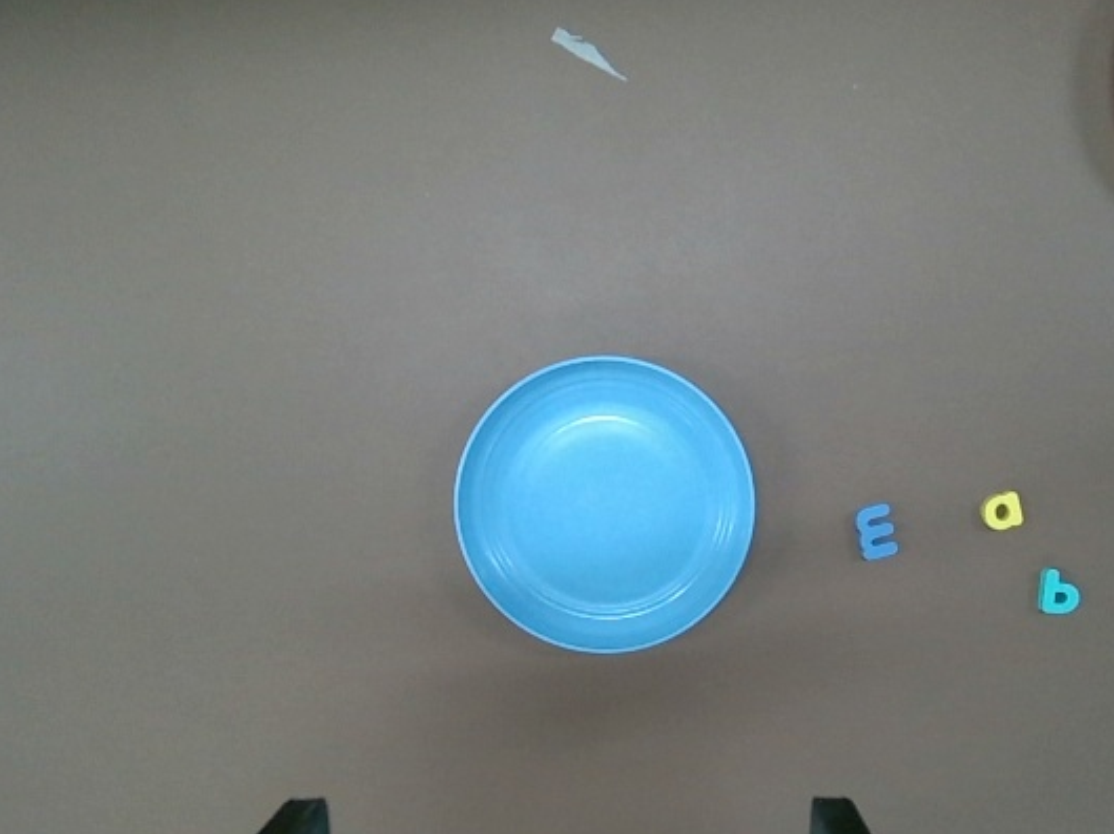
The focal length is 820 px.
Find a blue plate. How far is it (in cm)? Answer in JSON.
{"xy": [606, 505], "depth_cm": 55.3}
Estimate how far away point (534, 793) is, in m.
0.59
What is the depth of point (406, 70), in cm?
52.3
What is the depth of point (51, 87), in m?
0.52
